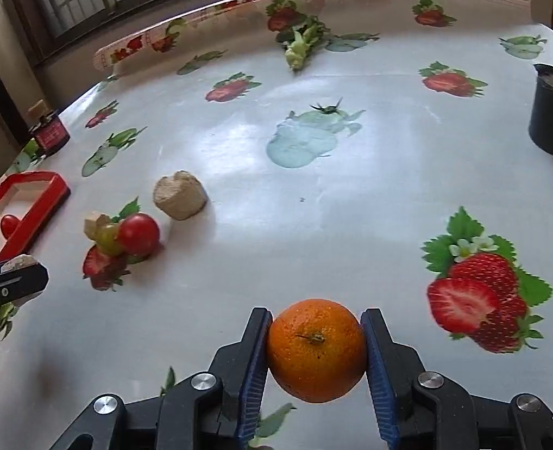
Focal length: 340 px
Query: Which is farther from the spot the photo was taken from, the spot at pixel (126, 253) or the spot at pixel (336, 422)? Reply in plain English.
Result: The more distant is the spot at pixel (126, 253).
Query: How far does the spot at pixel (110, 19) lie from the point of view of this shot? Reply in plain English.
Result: Around 1352 mm.
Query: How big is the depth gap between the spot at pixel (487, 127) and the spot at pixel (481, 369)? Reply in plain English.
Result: Something like 113 mm.
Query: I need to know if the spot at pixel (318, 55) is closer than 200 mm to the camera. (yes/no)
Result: No.
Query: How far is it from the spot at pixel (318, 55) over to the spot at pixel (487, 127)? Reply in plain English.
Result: It comes to 263 mm.
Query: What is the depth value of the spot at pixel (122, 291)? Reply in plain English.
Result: The depth is 220 mm.
